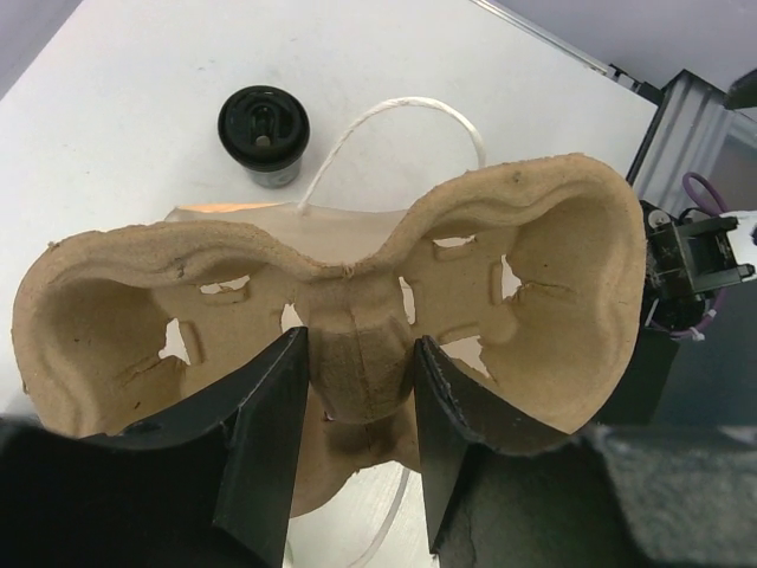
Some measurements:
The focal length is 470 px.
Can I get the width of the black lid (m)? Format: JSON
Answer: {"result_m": 0.088}
